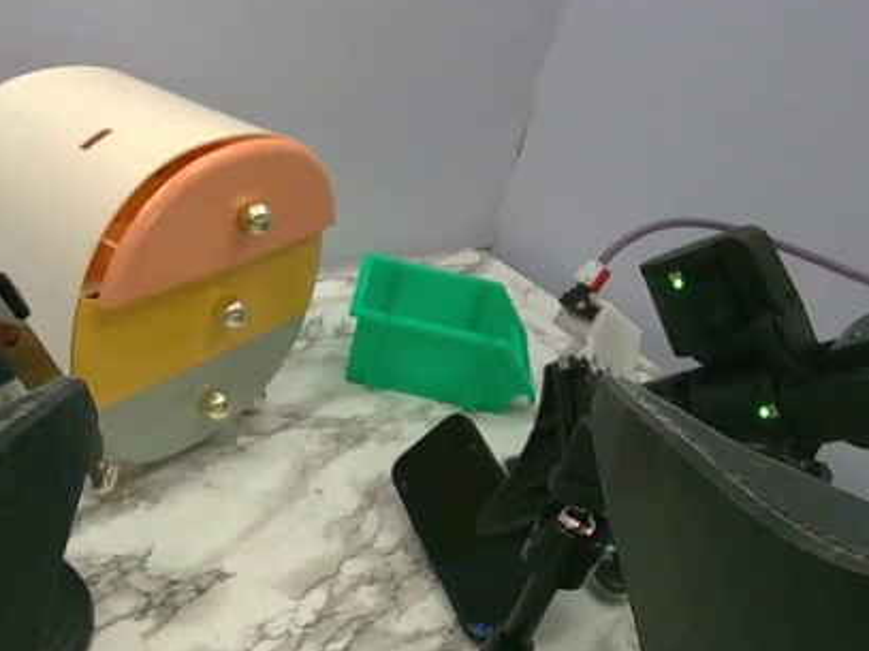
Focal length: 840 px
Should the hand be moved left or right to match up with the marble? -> Left.
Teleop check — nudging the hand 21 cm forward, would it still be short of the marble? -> No.
